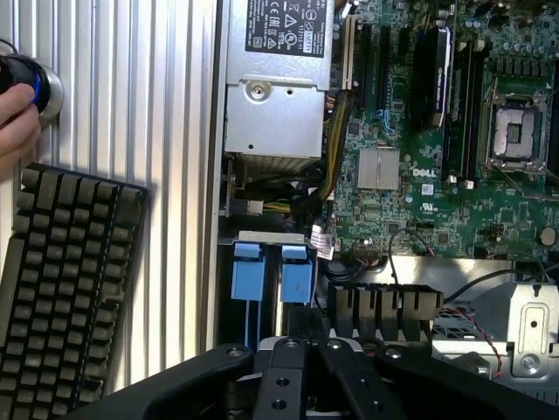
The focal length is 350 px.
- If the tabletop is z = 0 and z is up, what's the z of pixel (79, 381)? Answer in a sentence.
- Relative to the tabletop, the height of pixel (79, 381) is 35mm.
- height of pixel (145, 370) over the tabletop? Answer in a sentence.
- Pixel (145, 370) is 0mm above the tabletop.
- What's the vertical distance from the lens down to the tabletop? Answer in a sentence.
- The camera is 391mm above the tabletop.
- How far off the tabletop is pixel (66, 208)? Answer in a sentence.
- Relative to the tabletop, the height of pixel (66, 208) is 36mm.
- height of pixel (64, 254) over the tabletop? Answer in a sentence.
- Measured up from the tabletop, pixel (64, 254) is at 36mm.
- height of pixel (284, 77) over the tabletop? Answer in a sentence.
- Relative to the tabletop, the height of pixel (284, 77) is 167mm.
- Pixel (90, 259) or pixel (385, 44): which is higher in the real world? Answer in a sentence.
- Of pixel (90, 259) and pixel (385, 44), pixel (90, 259) is higher.
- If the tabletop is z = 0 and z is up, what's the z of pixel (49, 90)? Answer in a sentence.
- Measured up from the tabletop, pixel (49, 90) is at 23mm.
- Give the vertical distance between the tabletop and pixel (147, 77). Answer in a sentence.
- Measured up from the tabletop, pixel (147, 77) is at 0mm.
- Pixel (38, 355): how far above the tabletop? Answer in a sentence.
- Relative to the tabletop, the height of pixel (38, 355) is 40mm.
